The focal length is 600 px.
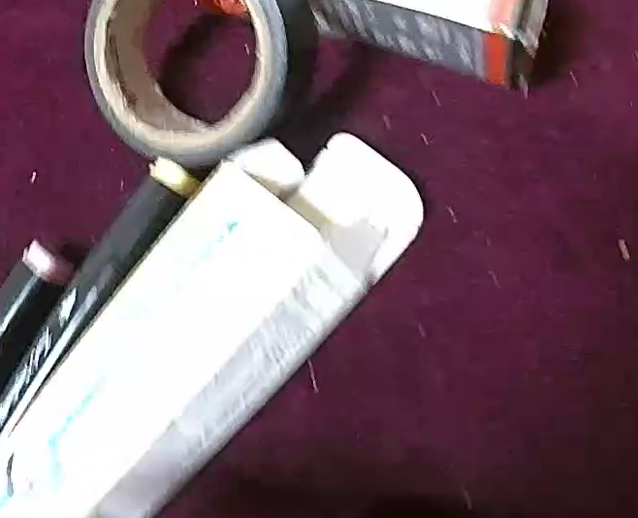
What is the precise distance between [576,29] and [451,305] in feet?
0.275

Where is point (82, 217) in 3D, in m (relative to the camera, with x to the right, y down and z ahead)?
(-0.067, -0.013, 0.162)

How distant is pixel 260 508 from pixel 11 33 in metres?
0.185

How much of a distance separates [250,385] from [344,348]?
0.080 feet

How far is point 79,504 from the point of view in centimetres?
11.8

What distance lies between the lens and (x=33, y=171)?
0.172m

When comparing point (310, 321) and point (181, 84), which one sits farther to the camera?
point (181, 84)

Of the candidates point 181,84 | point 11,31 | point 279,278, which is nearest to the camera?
point 279,278

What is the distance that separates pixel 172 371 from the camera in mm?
119

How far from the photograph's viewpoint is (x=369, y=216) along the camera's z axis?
0.130 m

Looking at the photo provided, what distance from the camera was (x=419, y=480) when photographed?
0.125 m

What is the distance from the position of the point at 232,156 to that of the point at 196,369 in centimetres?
5.0

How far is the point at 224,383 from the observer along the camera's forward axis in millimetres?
120

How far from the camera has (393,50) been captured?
15.2 centimetres

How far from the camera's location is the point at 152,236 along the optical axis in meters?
0.144

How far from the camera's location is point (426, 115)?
14.6 cm

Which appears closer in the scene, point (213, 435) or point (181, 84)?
point (213, 435)

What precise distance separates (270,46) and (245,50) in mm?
36

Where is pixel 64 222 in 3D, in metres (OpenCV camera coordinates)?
(-0.073, -0.012, 0.163)

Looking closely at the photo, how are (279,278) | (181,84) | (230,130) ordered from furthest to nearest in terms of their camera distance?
1. (181,84)
2. (230,130)
3. (279,278)

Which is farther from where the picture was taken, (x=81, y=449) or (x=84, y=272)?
(x=84, y=272)

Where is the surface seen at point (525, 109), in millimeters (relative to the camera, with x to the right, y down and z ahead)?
(52, -38, 140)
